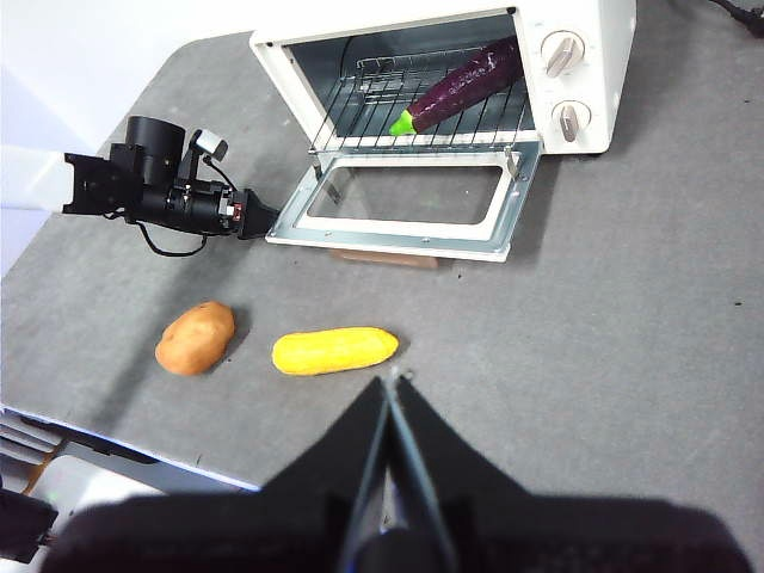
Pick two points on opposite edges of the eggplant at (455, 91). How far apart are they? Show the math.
Physical size ≈ 3.7 cm
Endpoints: (447, 76), (465, 108)
Size in pixels = √((465 - 447)² + (108 - 76)²) = 37 px
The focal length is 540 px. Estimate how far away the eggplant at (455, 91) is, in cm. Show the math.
Depth = focal length · physical size / size in pixels = 540 · 3.7 / 37 = 54.0 cm
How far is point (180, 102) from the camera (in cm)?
99.2
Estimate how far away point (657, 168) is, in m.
0.553
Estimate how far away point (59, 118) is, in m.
1.445
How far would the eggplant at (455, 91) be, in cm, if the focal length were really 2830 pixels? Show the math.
Depth = focal length · physical size / size in pixels = 2830 · 3.7 / 37 = 283.0 cm
